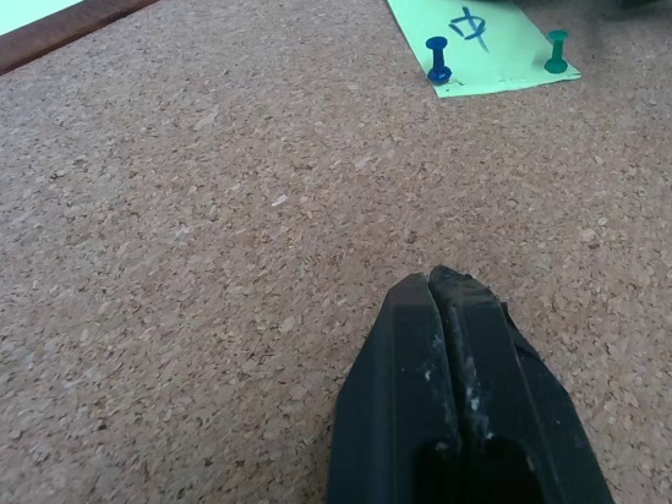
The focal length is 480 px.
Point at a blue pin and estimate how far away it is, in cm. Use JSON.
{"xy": [436, 60], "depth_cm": 15.4}
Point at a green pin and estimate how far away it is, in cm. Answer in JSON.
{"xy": [557, 50], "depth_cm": 16.2}
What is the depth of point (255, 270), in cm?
10.9
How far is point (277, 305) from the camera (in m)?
0.104
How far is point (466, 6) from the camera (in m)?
0.194
